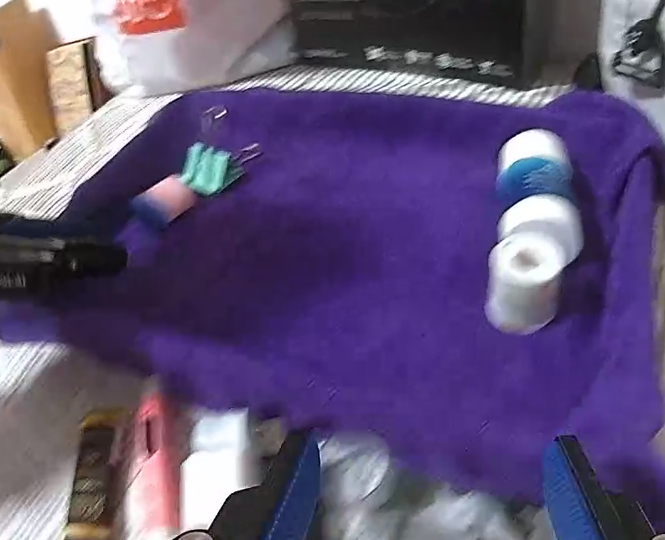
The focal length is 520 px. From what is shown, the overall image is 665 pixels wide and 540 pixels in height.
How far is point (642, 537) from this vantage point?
65mm

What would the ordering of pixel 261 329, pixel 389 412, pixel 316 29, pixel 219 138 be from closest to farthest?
1. pixel 389 412
2. pixel 261 329
3. pixel 219 138
4. pixel 316 29

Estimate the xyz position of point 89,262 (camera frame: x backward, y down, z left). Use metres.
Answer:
(-0.249, -0.006, 0.128)

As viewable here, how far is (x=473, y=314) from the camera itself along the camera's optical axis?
0.221 meters

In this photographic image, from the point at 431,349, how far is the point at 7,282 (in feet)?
0.609

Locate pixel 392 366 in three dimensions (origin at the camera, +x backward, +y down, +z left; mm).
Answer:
(-212, 40, -25)

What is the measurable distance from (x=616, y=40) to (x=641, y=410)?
227 mm

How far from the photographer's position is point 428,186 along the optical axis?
0.291 metres

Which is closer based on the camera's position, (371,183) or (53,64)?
(371,183)

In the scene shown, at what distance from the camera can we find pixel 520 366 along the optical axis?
196mm

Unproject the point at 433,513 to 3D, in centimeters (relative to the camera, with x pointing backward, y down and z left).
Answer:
(-16.8, 8.7, -3.4)

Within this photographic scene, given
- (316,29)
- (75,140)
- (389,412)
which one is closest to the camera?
(389,412)

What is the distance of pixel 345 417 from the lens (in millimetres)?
170

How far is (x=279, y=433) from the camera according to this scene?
0.192 m

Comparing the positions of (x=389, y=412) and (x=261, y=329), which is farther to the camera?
(x=261, y=329)

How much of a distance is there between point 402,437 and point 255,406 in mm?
61

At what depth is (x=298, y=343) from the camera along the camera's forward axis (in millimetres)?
230

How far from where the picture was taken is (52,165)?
45.3cm

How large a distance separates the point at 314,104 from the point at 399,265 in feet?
0.481

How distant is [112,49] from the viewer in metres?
0.473

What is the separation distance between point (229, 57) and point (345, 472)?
1.283 ft

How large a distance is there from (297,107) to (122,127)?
22.3 cm

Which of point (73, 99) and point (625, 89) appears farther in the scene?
point (73, 99)
